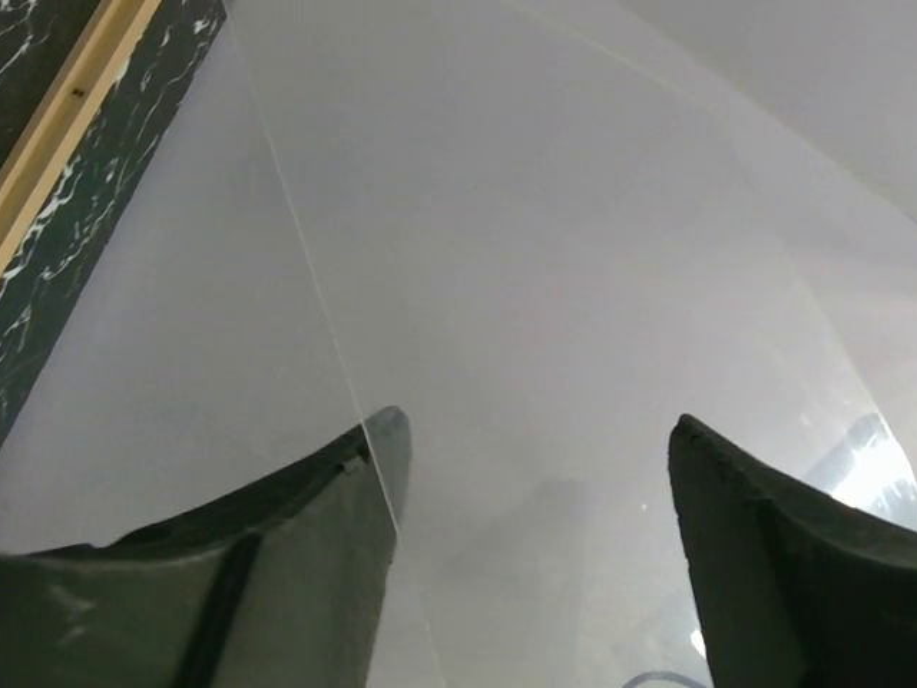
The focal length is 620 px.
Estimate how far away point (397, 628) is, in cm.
64.0
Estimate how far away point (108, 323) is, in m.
0.529
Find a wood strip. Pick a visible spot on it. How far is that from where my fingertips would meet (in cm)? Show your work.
Where the fingertips would meet: pixel (536, 424), depth ≈ 14.9 cm
Wood strip: pixel (23, 182), depth ≈ 32.8 cm
Forward = object depth − fingertip depth = 32.8 − 14.9 = 17.9 cm
Right of the fingertips ≈ -27.8 cm
Down from the fingertips ≈ -10.7 cm
Total distance = √(forward² + right² + down²) = √(17.9² + (-27.8)² + (-10.7)²) = 34.8 cm
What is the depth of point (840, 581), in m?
0.064
